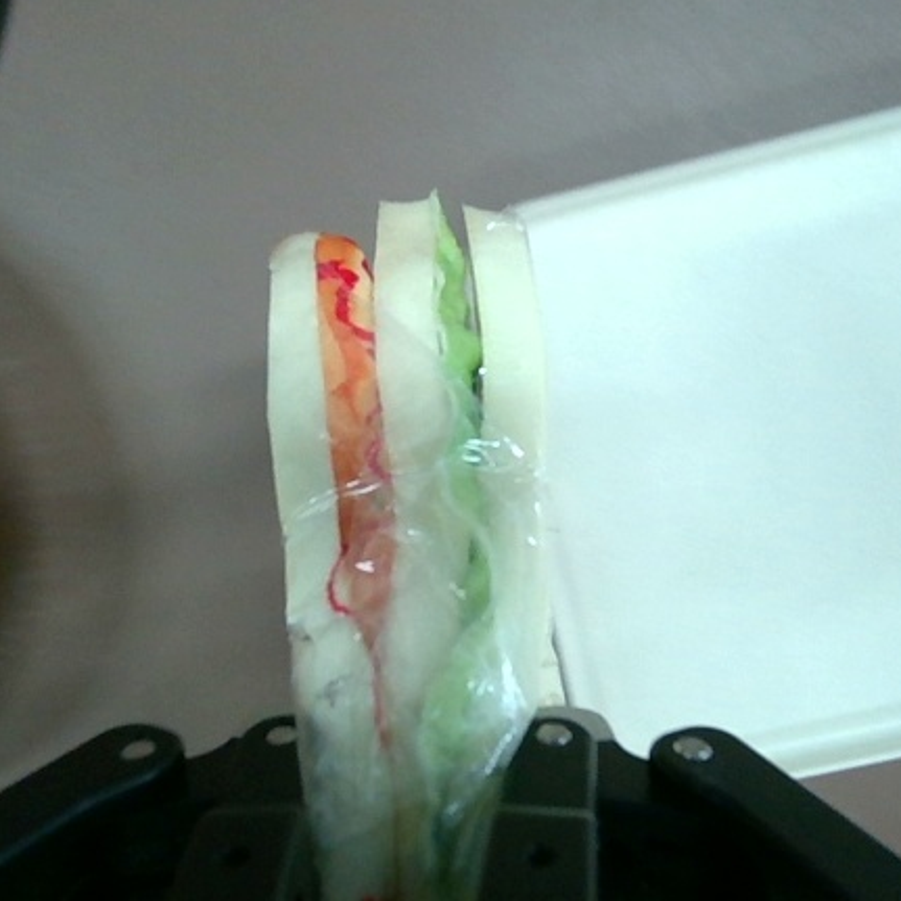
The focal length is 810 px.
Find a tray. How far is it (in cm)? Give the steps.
Location: (833, 463)
Edges: (842, 126), (899, 757)
Apparent size = sqrt((899 - 842)^2 + (757 - 126)^2) = 634 px
Actual size ≈ 27.1 cm
Depth = focal length * actual size / apparent size = 810 * 27.1 / 634 = 34.6 cm
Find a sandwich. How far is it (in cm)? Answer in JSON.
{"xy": [404, 525], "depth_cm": 10.9}
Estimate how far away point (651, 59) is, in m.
0.309
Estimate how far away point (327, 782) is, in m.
0.102
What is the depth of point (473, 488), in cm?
11.4
